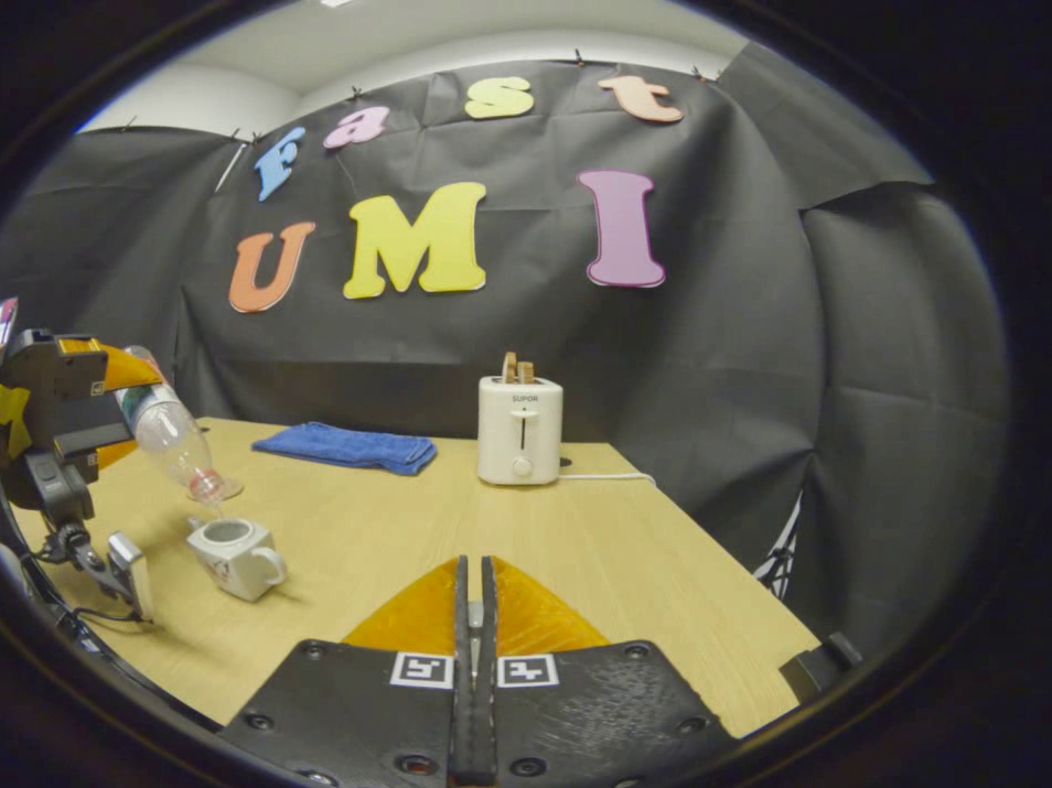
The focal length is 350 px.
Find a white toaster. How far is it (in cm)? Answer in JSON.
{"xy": [518, 430], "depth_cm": 50.6}
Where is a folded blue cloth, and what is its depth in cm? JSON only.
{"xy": [345, 446], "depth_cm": 63.6}
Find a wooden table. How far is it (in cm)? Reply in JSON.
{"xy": [610, 551], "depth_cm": 31.9}
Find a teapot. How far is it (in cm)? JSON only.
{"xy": [235, 554], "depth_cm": 18.7}
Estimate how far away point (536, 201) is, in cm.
64.4
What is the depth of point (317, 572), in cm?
26.4
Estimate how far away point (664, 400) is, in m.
0.656
